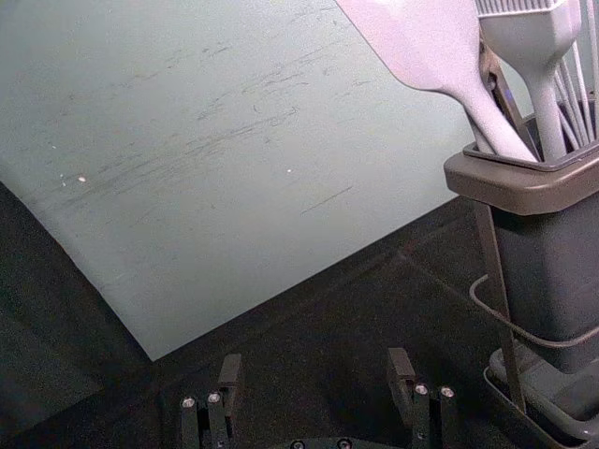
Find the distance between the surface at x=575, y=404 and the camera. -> It's roughly 207 millimeters from the lens.
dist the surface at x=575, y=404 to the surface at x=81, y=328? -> ~631 millimeters
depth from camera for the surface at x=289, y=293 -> The surface at x=289, y=293 sits about 435 millimeters away.
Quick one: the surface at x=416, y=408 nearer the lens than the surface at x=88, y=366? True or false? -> True.
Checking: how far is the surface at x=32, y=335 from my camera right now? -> About 533 millimeters.
